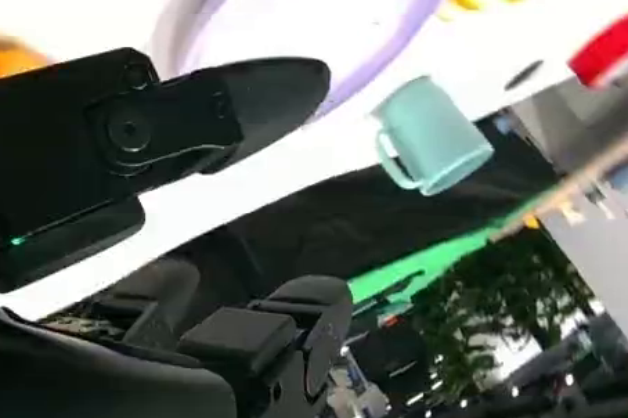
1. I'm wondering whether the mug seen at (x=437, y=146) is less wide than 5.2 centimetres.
no
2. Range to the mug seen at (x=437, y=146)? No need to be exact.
roughly 51 centimetres
